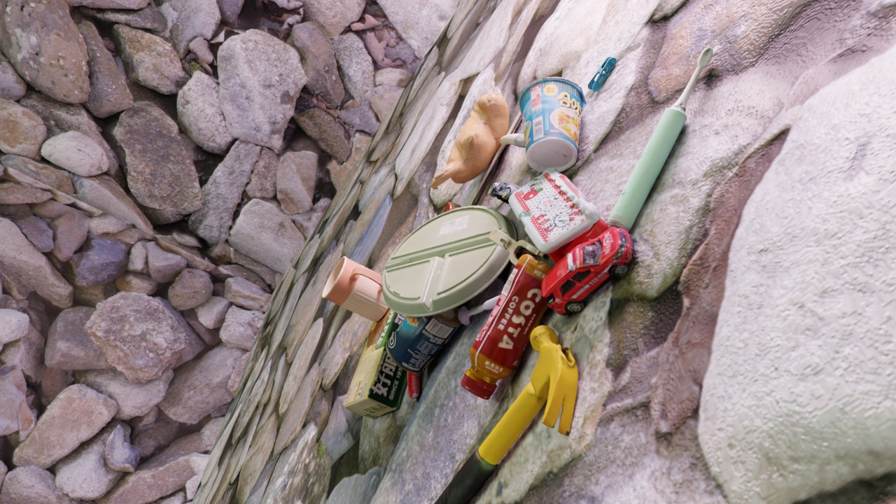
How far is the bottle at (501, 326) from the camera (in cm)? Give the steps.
Edge pixels: (544, 262), (474, 394)
Real size ~ 17.8 cm
Size in the image = sqrt((544 - 474)**2 + (394 - 262)**2) = 149 px
Focal length ~ 640 px
Distance from the camera = focal length * real size / size in the image = 640 * 17.8 / 149 = 76.5 cm
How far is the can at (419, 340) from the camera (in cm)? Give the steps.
Edge pixels: (456, 309), (403, 369)
Real size ~ 12.2 cm
Size in the image = sqrt((456 - 403)**2 + (369 - 309)**2) = 80 px
Distance from the camera = focal length * real size / size in the image = 640 * 12.2 / 80 = 97.6 cm
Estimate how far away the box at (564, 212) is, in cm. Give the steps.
Edge pixels: (547, 169), (593, 237)
Real size ~ 10.4 cm
Size in the image = sqrt((593 - 547)**2 + (237 - 169)**2) = 82 px
Distance from the camera = focal length * real size / size in the image = 640 * 10.4 / 82 = 81.2 cm
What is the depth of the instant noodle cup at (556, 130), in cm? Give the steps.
Edge pixels: (560, 77), (560, 172)
Real size ~ 13.4 cm
Size in the image = 172 - 77 = 95 px
Distance from the camera = focal length * real size / size in the image = 640 * 13.4 / 95 = 90.3 cm
